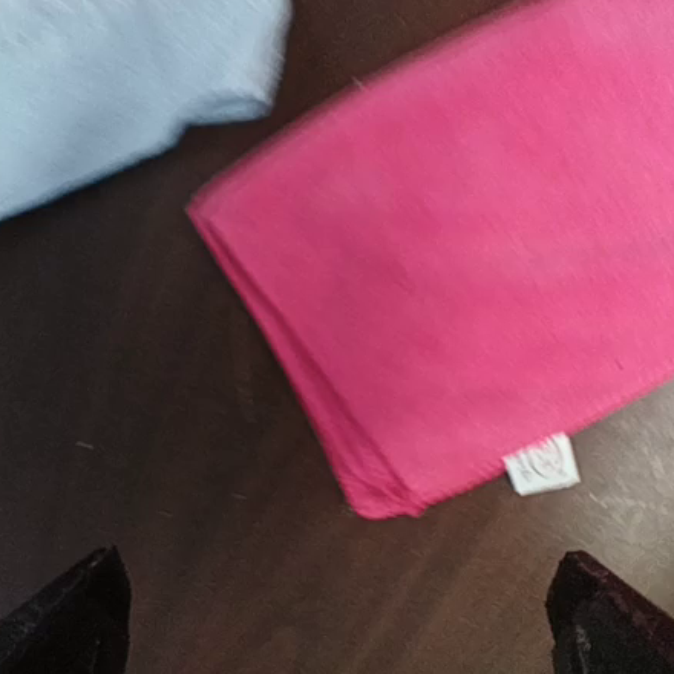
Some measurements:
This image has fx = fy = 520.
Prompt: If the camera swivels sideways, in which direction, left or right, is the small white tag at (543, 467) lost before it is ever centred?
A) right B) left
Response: B

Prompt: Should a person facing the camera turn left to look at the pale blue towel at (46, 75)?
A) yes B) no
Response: B

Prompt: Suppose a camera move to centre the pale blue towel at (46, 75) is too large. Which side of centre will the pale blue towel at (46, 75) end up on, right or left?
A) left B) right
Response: B

